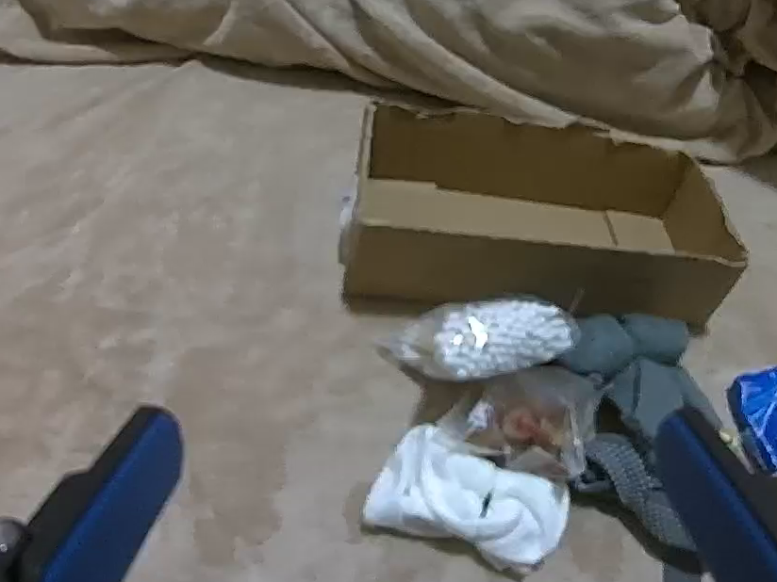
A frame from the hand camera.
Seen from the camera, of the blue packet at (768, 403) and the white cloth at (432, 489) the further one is the blue packet.
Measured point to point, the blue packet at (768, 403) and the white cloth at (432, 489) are 23.2 centimeters apart.
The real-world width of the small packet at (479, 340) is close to 3.6 centimeters.
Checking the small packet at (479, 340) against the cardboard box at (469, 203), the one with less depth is the small packet.
